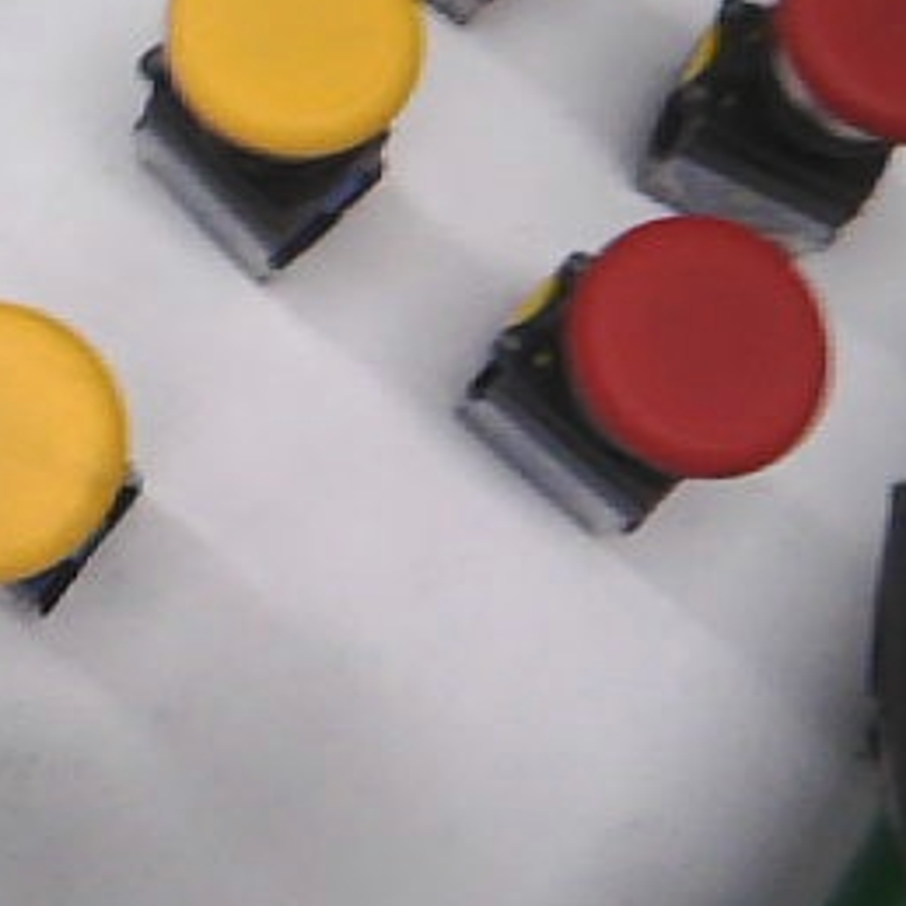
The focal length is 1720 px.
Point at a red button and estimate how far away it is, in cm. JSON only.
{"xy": [694, 323], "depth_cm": 24.6}
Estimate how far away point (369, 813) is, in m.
0.293
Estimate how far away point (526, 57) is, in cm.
33.4
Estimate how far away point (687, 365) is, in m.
0.244
